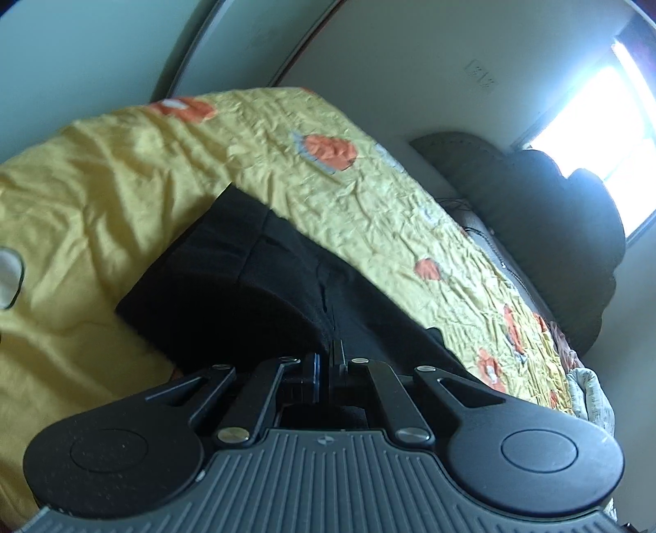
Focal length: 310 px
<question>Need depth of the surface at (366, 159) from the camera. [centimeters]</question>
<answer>61.5 centimeters</answer>
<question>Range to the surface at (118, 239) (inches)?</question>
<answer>6.5 inches</answer>
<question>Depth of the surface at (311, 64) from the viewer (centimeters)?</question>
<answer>127.0 centimeters</answer>
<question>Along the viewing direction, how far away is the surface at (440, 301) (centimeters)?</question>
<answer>45.5 centimeters</answer>
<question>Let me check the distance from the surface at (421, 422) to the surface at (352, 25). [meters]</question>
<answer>1.623 meters</answer>
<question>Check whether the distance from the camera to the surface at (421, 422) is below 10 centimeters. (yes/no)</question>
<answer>yes</answer>
